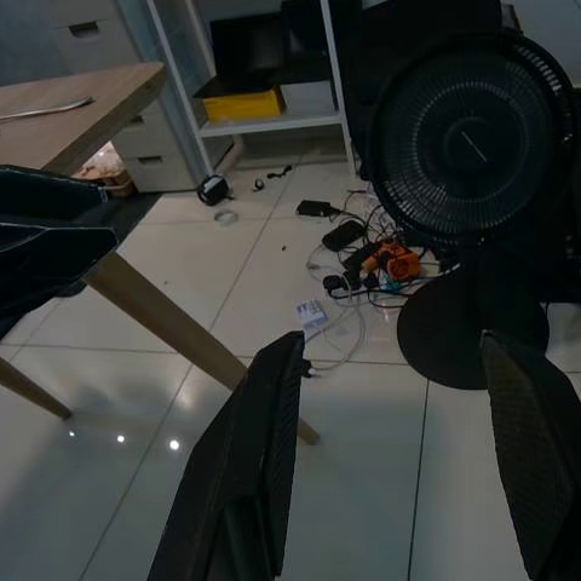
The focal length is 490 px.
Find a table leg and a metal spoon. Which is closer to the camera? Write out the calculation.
Table leg: at (115, 279), depth ≈ 53.7 cm
Metal spoon: at (13, 115), depth ≈ 46.6 cm
Comparison: 46.6 < 53.7
Answer: metal spoon
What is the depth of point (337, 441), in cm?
92.1
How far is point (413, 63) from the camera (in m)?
0.70
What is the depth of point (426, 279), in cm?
117.6
